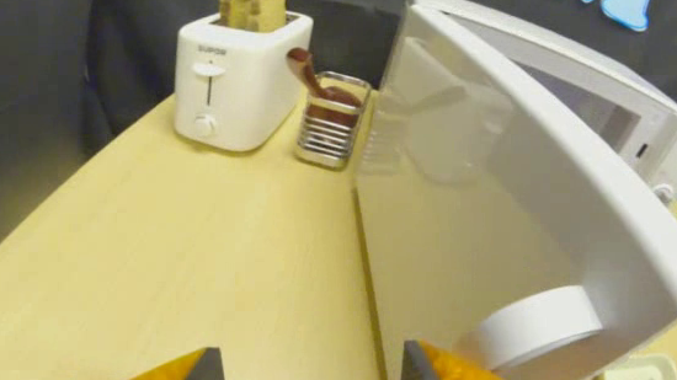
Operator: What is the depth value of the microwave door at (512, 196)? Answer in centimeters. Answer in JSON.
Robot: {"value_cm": 18.1}
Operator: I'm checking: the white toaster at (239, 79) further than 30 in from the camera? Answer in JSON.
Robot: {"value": false}
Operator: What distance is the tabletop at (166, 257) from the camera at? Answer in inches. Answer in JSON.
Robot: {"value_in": 14.2}
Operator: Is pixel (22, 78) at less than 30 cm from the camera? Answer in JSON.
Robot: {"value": false}
